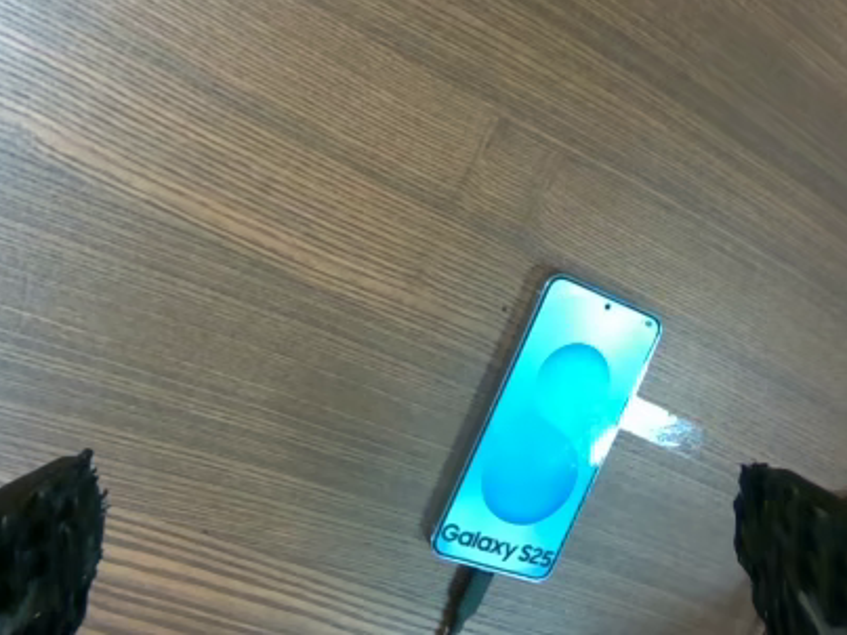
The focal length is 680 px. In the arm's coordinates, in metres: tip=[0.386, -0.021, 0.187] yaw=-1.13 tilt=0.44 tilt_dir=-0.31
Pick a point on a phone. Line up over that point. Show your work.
Phone: at (551, 427)
Spot straight below the gripper: (281, 274)
Offset right in the picture: about 0.127 m
Offset up in the picture: about -0.080 m
Picture right, in the arm's axes = (cos(yaw), sin(yaw)) = (cos(-1.13), sin(-1.13)) = (0.427, -0.904)
Picture up, in the arm's axes = (-sin(yaw), cos(yaw)) = (0.904, 0.427)
Move = offset right * picture right + offset up * picture up = 0.127 * (0.427, -0.904) + (-0.080) * (0.904, 0.427) = (-0.018, -0.149) m
Goal = tip + move = (0.386, -0.021) + (-0.018, -0.149) = (0.368, -0.170) m
Length of the move = sqrt((-0.018)^2 + (-0.149)^2) = 0.150 m
Already lined up (within 0.02 m)? 0.150 >= 0.02, so no
